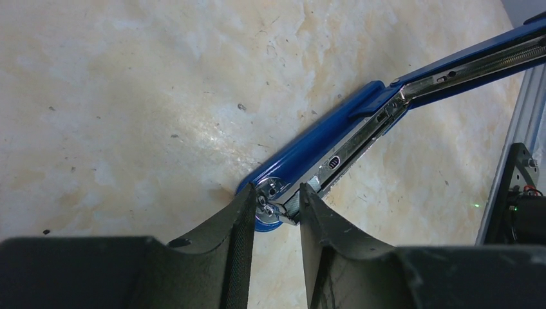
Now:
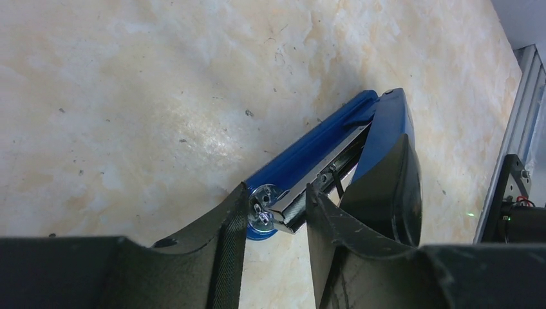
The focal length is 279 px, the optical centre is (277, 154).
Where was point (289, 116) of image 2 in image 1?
[283, 109]
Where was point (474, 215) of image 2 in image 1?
[479, 206]
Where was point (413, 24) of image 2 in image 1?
[410, 13]
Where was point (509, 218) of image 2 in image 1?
[516, 208]
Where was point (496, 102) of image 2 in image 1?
[500, 90]
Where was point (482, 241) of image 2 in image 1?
[487, 232]
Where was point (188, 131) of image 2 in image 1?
[179, 126]
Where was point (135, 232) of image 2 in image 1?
[129, 227]
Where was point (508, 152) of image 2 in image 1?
[514, 140]
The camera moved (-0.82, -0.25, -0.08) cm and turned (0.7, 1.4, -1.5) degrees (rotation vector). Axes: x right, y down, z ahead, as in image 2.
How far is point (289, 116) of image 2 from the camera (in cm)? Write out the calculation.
In image 1: (283, 109)
Lens distortion: small
Without the rotation = (283, 109) rotated by (-0.7, -1.4, 1.5) degrees = (277, 113)
Parallax in x = 277 - 289 = -12 px
Pixels from centre = 277 - 277 = 0 px
Depth = (focal length * move right - pixels from centre * move ahead) / parallax = (279 * (-0.82) - 0 * (-0.08)) / (-12) = (-228.78 - 0) / (-12) = -228.78 / (-12) = 19.1 cm
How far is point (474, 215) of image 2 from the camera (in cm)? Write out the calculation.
In image 1: (479, 206)
Lens distortion: small
Without the rotation = (479, 206) rotated by (-0.7, -1.4, 1.5) degrees = (468, 214)
Parallax in x = 468 - 474 = -6 px, too small to triangulate
Depth: about 32.9 cm
